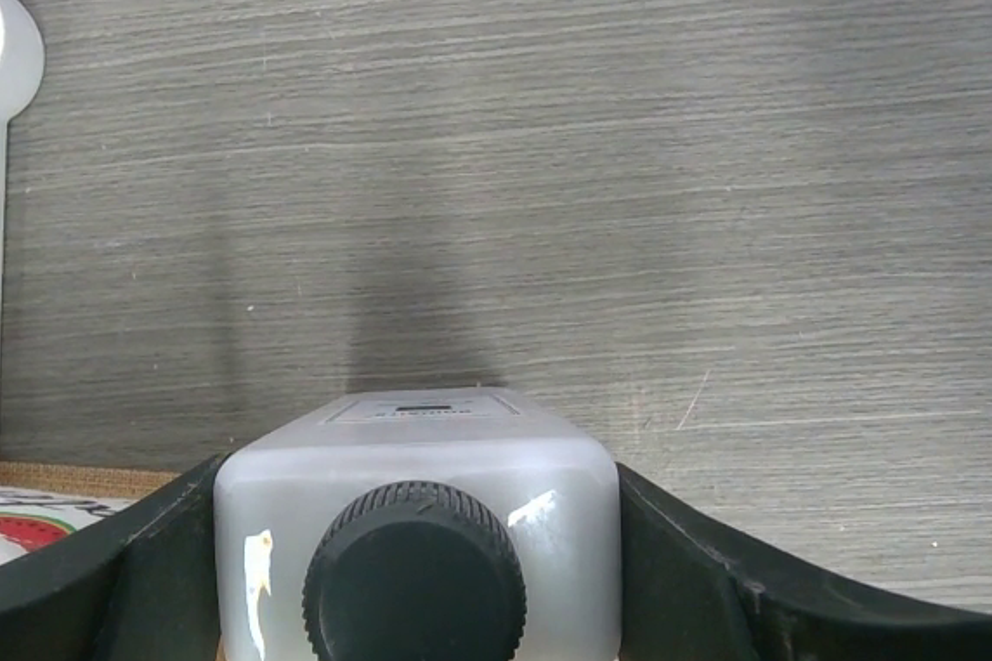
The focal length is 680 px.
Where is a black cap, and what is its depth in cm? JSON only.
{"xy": [415, 592], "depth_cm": 10.1}
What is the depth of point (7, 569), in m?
0.086
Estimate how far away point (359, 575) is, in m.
0.101
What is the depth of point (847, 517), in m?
0.283
